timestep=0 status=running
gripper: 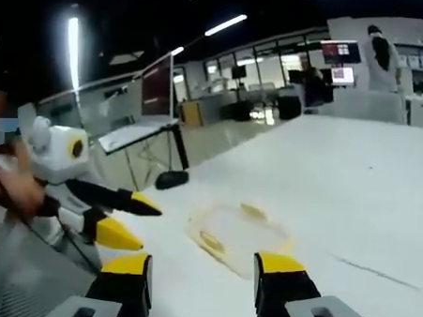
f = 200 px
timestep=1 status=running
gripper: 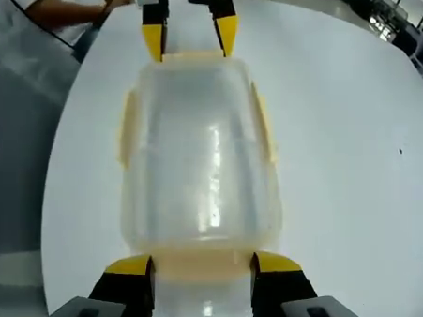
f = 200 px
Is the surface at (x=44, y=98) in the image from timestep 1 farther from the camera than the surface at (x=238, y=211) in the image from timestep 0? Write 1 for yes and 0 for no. 0
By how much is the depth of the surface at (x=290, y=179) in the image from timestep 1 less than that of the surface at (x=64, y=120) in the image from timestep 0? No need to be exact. 4.0 m
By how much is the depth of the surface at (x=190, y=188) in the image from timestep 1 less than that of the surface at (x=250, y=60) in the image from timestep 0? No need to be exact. 4.8 m
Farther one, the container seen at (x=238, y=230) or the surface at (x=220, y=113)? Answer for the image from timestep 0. The surface at (x=220, y=113)
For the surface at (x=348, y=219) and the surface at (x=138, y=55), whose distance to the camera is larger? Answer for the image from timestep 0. The surface at (x=138, y=55)
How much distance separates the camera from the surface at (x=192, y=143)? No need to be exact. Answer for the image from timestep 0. 3.8 m
